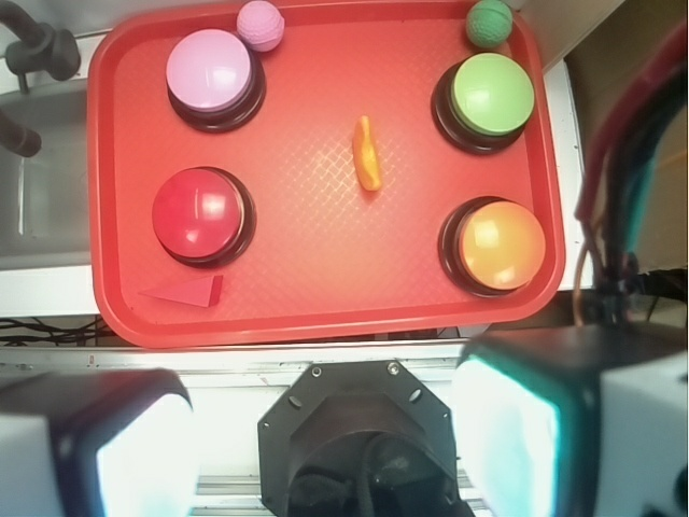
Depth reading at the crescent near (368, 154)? 0.288 m
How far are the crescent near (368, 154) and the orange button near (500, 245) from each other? 0.125 m
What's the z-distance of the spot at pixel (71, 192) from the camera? 0.309 m
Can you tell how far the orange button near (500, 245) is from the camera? 0.268 m
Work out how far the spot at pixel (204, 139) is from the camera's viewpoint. 0.306 m
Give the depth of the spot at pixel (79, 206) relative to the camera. 0.308 m
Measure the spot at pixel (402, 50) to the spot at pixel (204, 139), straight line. 0.193 m
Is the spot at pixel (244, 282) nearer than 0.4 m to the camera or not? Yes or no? yes
